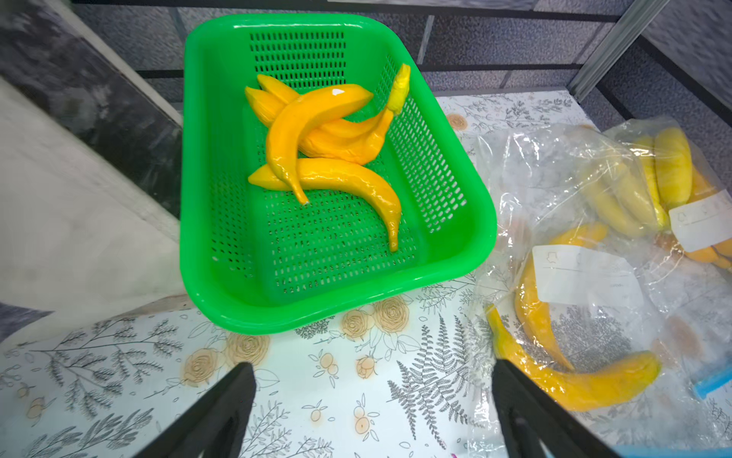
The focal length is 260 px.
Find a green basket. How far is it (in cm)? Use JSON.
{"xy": [336, 305], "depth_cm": 19.4}
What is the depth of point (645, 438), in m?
0.263
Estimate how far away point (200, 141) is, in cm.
22.8
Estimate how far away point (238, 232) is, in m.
0.256
